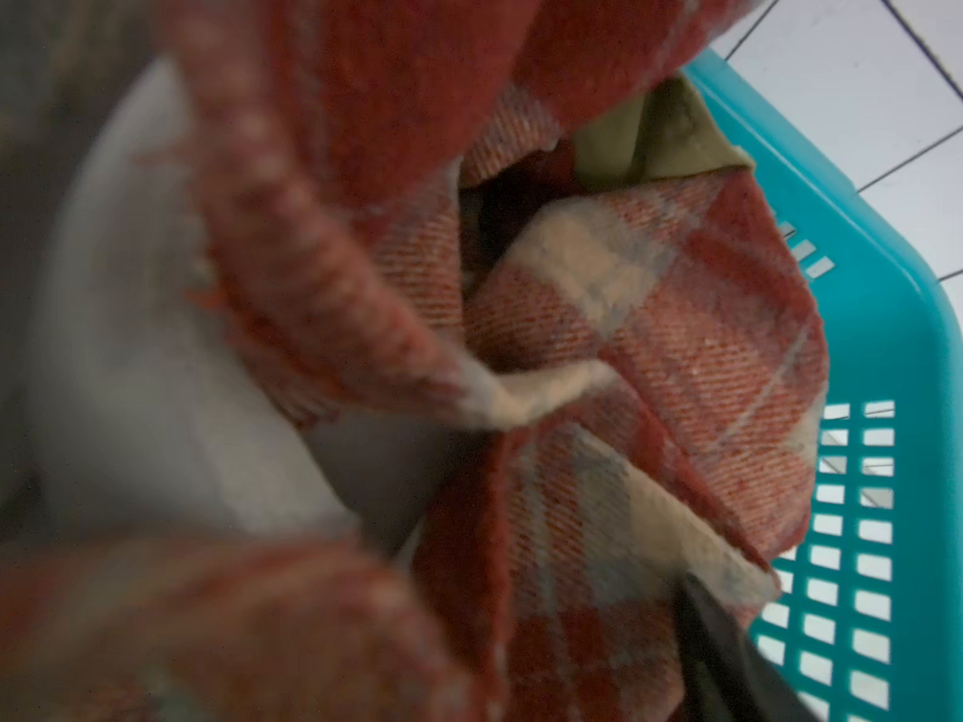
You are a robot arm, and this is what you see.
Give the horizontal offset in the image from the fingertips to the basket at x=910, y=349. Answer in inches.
right by 5.6 in

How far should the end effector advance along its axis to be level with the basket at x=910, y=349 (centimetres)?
about 7.3 cm

